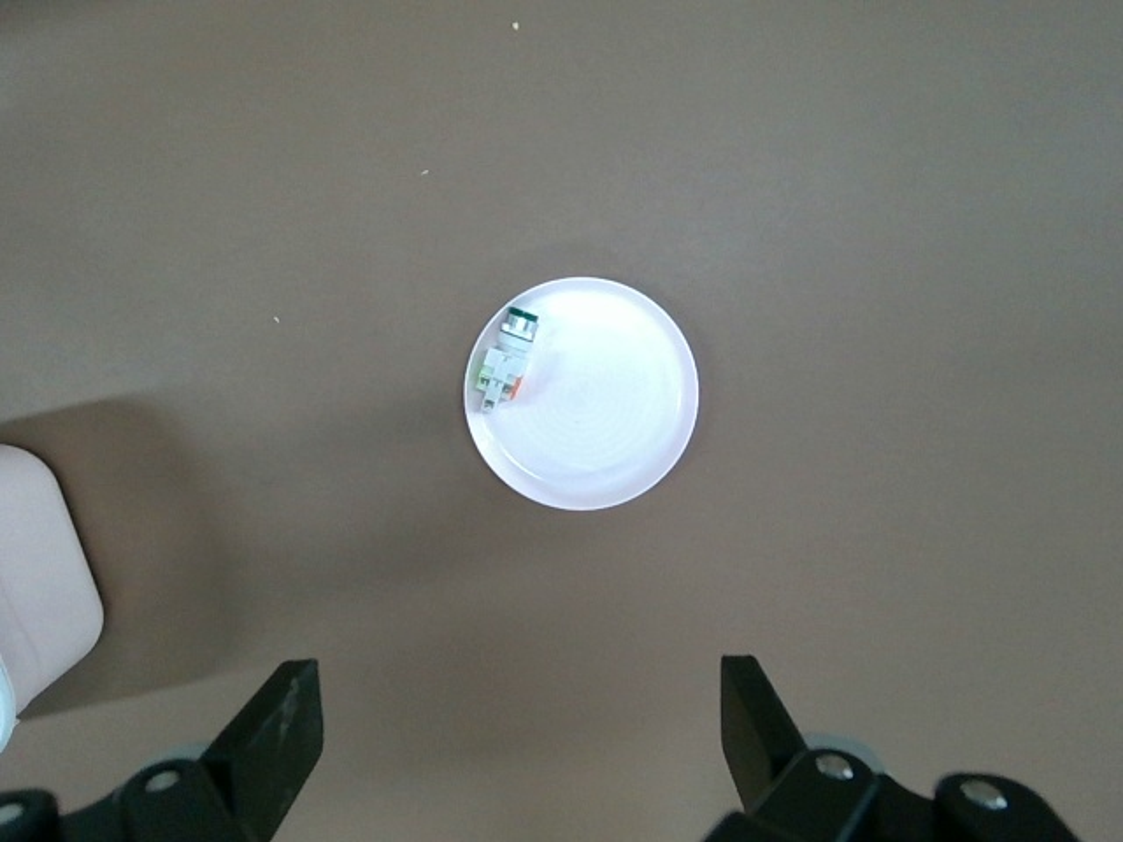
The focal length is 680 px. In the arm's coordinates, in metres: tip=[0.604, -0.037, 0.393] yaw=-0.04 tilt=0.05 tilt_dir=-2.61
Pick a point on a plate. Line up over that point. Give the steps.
Plate: at (599, 425)
Spot straight below the gripper: (568, 427)
Error right in the picture ~ 0.025 m
Error up in the picture ~ 0.002 m
Picture right, in the arm's axes = (cos(yaw), sin(yaw)) = (cos(-0.04), sin(-0.04)) = (0.999, -0.040)
Picture up, in the arm's axes = (-sin(yaw), cos(yaw)) = (0.040, 0.999)
Move = error right * picture right + error up * picture up = 0.025 * (0.999, -0.040) + 0.002 * (0.040, 0.999) = (0.025, 0.001) m
Target = tip + move = (0.604, -0.037) + (0.025, 0.001) = (0.629, -0.036) m
Distance to move = sqrt(0.025**2 + 0.001**2) = 0.025 m
Lined up already (within 0.02 m)? 0.025 >= 0.02, so no
